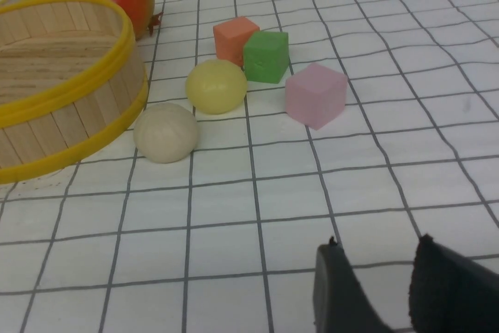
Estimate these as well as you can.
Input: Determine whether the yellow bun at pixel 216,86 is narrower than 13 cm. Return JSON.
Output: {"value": true}
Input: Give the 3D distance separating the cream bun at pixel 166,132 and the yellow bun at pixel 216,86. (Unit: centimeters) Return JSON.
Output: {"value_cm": 6.8}
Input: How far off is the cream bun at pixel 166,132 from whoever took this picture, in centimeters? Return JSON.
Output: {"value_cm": 32.4}
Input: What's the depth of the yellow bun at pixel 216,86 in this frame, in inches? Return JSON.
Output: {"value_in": 14.1}
